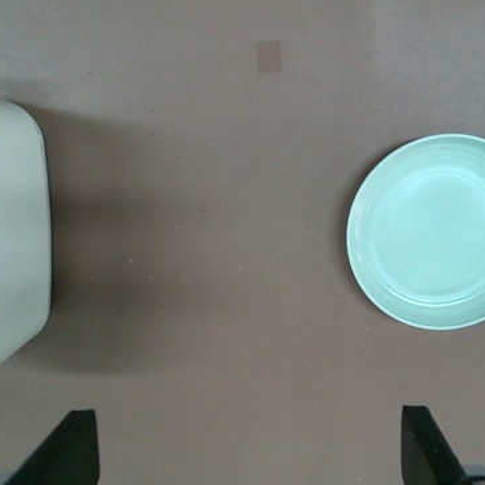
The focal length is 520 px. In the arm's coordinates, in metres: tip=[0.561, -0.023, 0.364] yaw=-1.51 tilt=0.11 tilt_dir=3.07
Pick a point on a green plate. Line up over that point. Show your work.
Green plate: pixel (447, 219)
Where the gripper would land: (280, 215)
Error right in the picture ≈ 0.170 m
Error up in the picture ≈ -0.006 m
Picture right, in the arm's axes = (cos(yaw), sin(yaw)) = (cos(-1.51), sin(-1.51)) = (0.061, -0.998)
Picture up, in the arm's axes = (-sin(yaw), cos(yaw)) = (0.998, 0.061)
Move = error right × picture right + error up × picture up = 0.170 × (0.061, -0.998) + (-0.006) × (0.998, 0.061) = (0.004, -0.170) m
Goal = tip + move = (0.561, -0.023) + (0.004, -0.170) = (0.565, -0.193) m
Length of the move = √(0.004² + (-0.170)²) = 0.170 m
Already lined up (within 0.02 m)? 0.170 ≥ 0.02, so no
